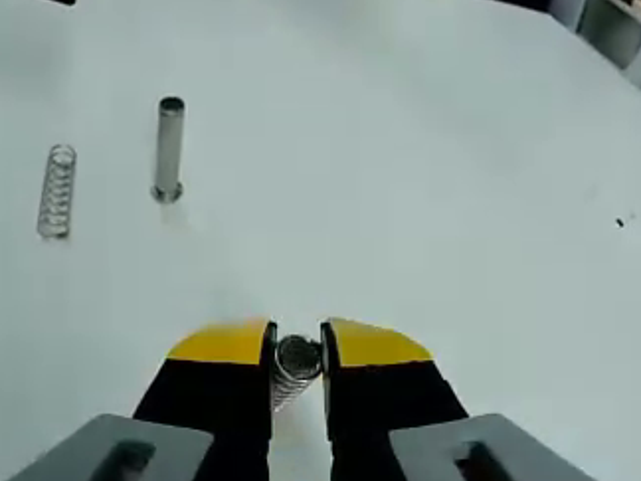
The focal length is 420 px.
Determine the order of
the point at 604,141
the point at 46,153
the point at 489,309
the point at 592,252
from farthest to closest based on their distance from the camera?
1. the point at 604,141
2. the point at 592,252
3. the point at 489,309
4. the point at 46,153

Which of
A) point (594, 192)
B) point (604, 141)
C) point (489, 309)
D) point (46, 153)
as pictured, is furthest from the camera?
point (604, 141)

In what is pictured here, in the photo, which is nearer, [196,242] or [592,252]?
[196,242]

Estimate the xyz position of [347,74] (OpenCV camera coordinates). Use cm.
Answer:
(2.7, -15.5, 37.2)

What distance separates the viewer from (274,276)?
0.208 meters

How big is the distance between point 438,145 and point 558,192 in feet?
0.463

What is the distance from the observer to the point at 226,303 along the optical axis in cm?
18.9

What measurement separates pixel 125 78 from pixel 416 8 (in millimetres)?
519

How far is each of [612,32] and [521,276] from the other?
5.746ft

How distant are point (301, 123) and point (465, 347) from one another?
19.1 centimetres

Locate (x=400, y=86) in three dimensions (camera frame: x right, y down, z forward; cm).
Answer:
(8.2, -15.1, 39.3)

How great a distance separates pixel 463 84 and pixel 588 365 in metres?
0.352

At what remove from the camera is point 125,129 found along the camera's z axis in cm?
23.5

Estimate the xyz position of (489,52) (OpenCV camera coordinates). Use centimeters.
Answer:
(27.2, -27.9, 57.1)

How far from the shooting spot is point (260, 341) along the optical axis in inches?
4.18

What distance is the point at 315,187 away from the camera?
258 millimetres

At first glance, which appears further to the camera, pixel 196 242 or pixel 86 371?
pixel 196 242

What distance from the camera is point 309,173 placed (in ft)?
0.870

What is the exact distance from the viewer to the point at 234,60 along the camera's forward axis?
327 mm

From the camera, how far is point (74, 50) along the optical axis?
0.269m

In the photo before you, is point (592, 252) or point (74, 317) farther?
point (592, 252)

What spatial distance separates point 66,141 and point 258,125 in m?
0.131

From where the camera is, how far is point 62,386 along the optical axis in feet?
0.449
